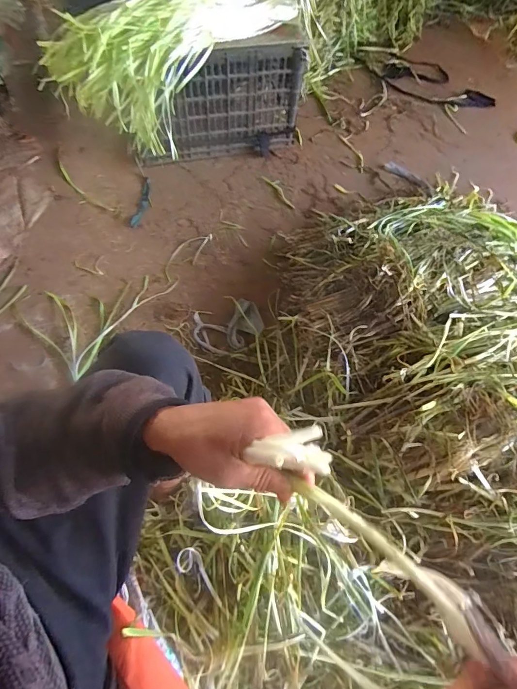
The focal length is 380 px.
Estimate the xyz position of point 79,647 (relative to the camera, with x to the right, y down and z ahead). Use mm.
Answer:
(-193, 327, 414)

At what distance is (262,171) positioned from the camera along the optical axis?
3.966 ft

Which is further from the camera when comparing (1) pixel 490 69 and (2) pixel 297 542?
(1) pixel 490 69

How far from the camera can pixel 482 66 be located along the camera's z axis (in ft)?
5.153

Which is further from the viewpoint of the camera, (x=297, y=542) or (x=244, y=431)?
(x=297, y=542)

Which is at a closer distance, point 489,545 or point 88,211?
point 489,545

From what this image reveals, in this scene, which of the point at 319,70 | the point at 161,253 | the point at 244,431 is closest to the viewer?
the point at 244,431

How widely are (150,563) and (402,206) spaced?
1087 mm

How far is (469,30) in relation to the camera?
5.530 feet

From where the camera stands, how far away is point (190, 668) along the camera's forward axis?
54.9cm

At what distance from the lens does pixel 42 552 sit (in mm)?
422

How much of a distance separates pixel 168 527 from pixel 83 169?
1064mm

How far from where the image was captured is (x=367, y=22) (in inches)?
59.12

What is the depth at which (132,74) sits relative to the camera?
93.6cm

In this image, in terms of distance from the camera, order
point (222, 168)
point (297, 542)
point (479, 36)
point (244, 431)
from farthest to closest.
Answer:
point (479, 36) > point (222, 168) > point (297, 542) > point (244, 431)

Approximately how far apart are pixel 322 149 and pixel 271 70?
289 millimetres

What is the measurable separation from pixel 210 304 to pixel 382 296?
420 mm

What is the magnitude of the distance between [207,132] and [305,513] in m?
1.070

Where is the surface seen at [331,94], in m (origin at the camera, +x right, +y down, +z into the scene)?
(0.267, -0.916, 1.404)

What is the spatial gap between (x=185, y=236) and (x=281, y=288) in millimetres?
314

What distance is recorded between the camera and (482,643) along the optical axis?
0.198 m

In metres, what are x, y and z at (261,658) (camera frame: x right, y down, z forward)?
(0.004, 0.464, 0.568)

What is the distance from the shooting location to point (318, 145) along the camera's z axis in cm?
126.3
